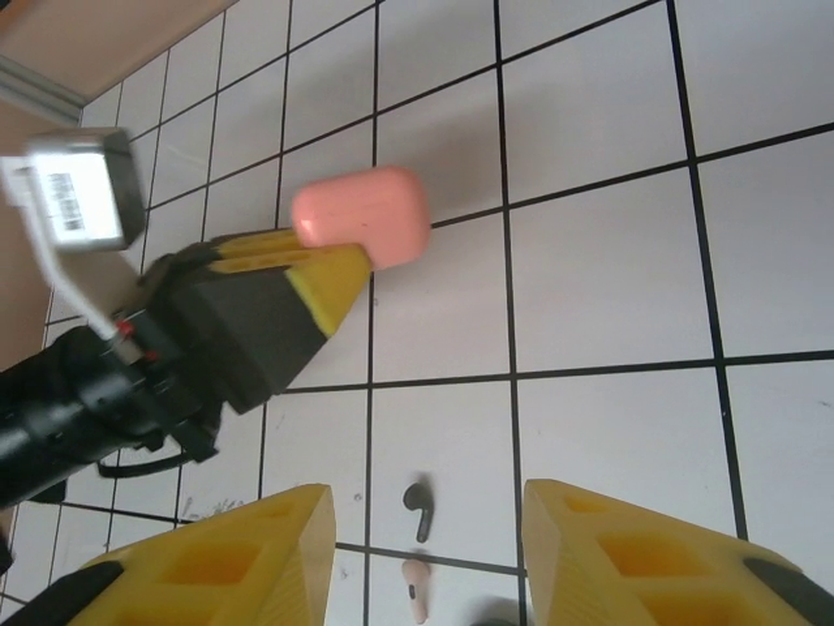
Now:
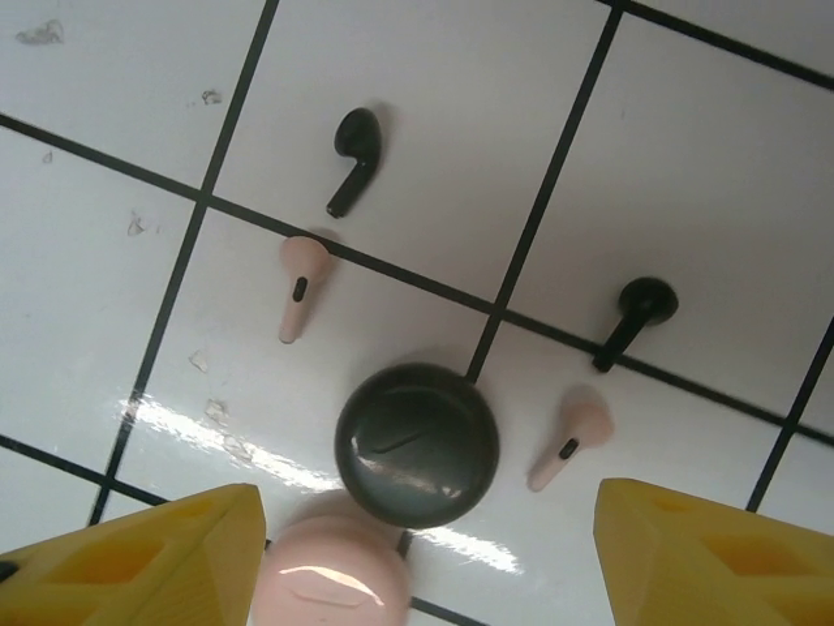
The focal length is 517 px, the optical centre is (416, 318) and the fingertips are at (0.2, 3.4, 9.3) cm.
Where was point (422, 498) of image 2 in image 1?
out of view
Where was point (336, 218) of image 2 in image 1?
[423, 542]
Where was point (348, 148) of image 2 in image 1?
[413, 506]
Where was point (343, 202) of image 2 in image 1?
[423, 533]
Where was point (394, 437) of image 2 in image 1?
out of view
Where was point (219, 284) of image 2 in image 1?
[384, 596]
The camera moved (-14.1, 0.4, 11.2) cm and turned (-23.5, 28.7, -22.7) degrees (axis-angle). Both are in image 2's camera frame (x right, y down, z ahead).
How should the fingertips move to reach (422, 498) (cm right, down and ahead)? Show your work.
Same point in image 1: out of view, so can't triangulate
Depth by eye ≈ 15.0 cm
Right of the camera = (x − centre x) × depth ÷ focal length = (422 − 416) × 15.0 ÷ 517 = 0.2 cm
Down from the camera = (y − centre y) × depth ÷ focal length = (498 − 318) × 15.0 ÷ 517 = 5.2 cm
Offset = (right, down, depth) − fingertips = (0.2, 5.2, 15.0) − (0.2, 3.4, 9.3) = (0.0, 1.8, 5.7) cm
Between the fingers? no
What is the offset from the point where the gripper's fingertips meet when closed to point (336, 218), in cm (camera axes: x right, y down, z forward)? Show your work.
Same point in image 1: (423, 542)
Lens distortion: small
Without the rotation = (423, 542) rotated by (23.5, -28.7, 22.7) degrees = (102, 264)
Shift in x = 102 − 336 = -234 px
Pixels from centre = 102 − 416 = -314 px
Depth = (focal length × move right − pixels from centre × move ahead) ÷ shift = (517 × (-14.1) − (-314) × 11.2) ÷ (-234) = (-7289.7 − (-3516.8)) ÷ (-234) = -3772.9 ÷ (-234) = 16.1 cm
Right of the camera = (x − centre x) × depth ÷ focal length = (336 − 416) × 16.1 ÷ 517 = -2.5 cm
Down from the camera = (y − centre y) × depth ÷ focal length = (218 − 318) × 16.1 ÷ 517 = -3.1 cm
Offset = (right, down, depth) − fingertips = (-2.5, -3.1, 16.1) − (0.2, 3.4, 9.3) = (-2.7, -6.5, 6.8) cm
Between the fingers? no
